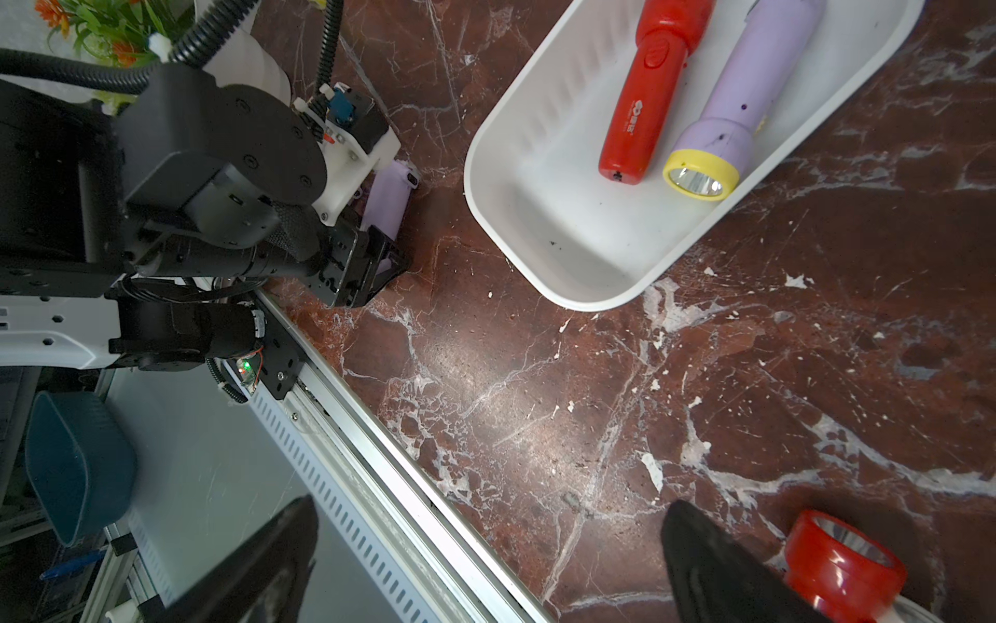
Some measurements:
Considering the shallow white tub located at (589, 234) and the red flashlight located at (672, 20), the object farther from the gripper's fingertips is the red flashlight.
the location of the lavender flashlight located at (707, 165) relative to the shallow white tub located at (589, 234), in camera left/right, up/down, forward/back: 5 centimeters right, 2 centimeters up and 8 centimeters back
